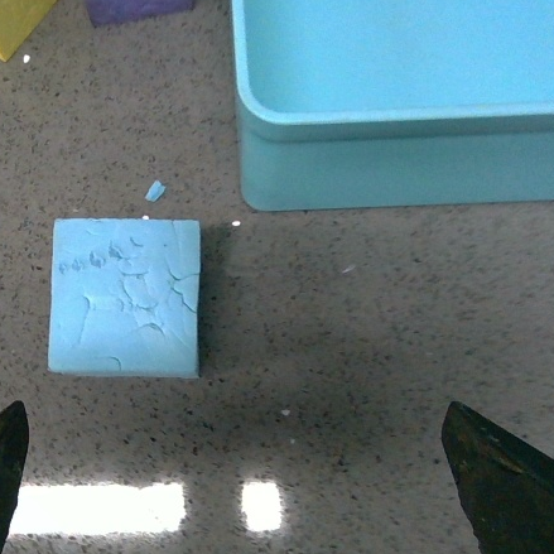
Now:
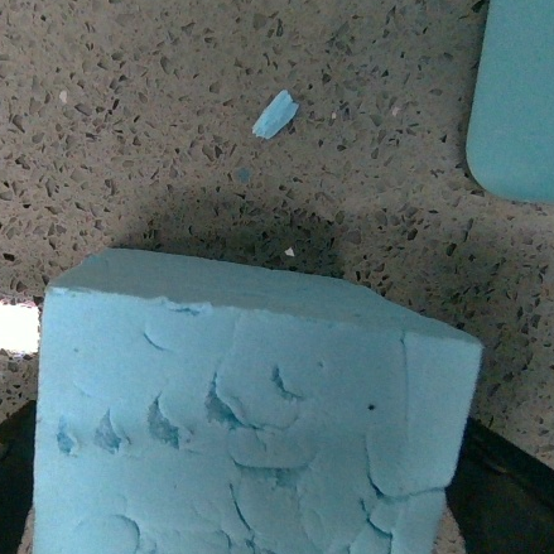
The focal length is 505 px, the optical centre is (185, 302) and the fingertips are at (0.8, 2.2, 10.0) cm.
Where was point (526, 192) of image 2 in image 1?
[265, 206]
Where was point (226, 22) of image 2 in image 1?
[130, 159]
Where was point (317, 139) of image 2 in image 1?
[176, 199]
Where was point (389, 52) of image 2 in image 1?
[202, 161]
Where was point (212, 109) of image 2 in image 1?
[128, 193]
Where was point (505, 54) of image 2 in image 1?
[247, 153]
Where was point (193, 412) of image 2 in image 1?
[105, 254]
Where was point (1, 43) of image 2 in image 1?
[36, 179]
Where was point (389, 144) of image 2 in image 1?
[209, 197]
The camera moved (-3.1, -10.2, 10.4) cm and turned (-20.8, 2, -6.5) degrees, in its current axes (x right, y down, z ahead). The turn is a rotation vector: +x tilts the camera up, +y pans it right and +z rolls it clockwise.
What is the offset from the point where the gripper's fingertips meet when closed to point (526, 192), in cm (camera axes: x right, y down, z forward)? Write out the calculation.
Same point in image 1: (265, 206)
Lens distortion: small
With the camera's turn undone = (265, 206) rotated by (20.8, -2, 6.5) degrees = (281, 4)
Parallax in x = 281 − 526 = -245 px
Pixels from centre = 281 − 185 = 96 px
Depth = (focal length × move right − pixels from centre × move ahead) / parallax = (505 × (-3.1) − 96 × 10.4) / (-245) = (-1565.5 − 998.4) / (-245) = -2563.9 / (-245) = 10.5 cm
Right of the camera = (x − centre x) × depth / focal length = (526 − 185) × 10.5 / 505 = 7.1 cm
Down from the camera = (y − centre y) × depth / focal length = (192 − 302) × 10.5 / 505 = -2.3 cm
From the fingertips = (right, down, depth) − fingertips = (7.1, -2.3, 10.5) − (0.8, 2.2, 10.0) = (6.3, -4.5, 0.5) cm
Between the fingers? no
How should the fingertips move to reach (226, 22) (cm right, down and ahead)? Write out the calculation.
Same point in image 1: (130, 159)
Lens distortion: small
With the camera's turn undone = (130, 159) rotated by (20.8, -2, 6.5) degrees = (131, -82)
Parallax in y = -82 − 22 = -104 px
Pixels from centre = -82 − 302 = -384 px
Depth = (focal length × move down − pixels from centre × move ahead) / parallax = (505 × (-10.2) − (-384) × 10.4) / (-104) = (-5151 − (-3993.6)) / (-104) = -1157.4 / (-104) = 11.1 cm
Right of the camera = (x − centre x) × depth / focal length = (226 − 185) × 11.1 / 505 = 0.9 cm
Down from the camera = (y − centre y) × depth / focal length = (22 − 302) × 11.1 / 505 = -6.2 cm
From the fingertips = (right, down, depth) − fingertips = (0.9, -6.2, 11.1) − (0.8, 2.2, 10.0) = (0.1, -8.4, 1.1) cm
Between the fingers? no
